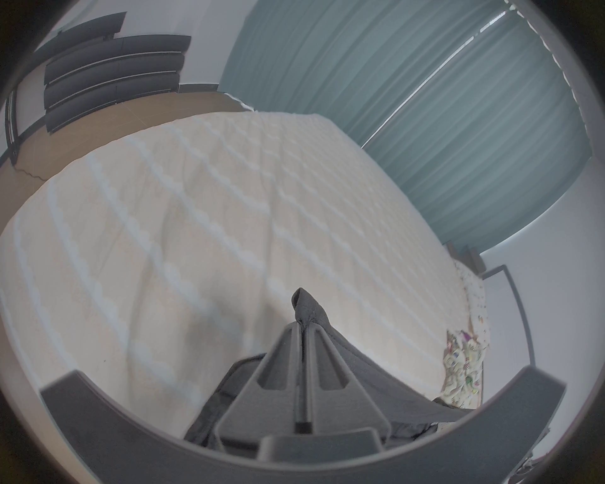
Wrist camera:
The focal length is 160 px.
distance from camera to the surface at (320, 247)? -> 27.7 cm
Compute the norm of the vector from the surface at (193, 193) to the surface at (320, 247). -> 21.3 cm
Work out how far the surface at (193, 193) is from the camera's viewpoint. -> 19.5 cm
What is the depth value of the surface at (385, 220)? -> 51.4 cm
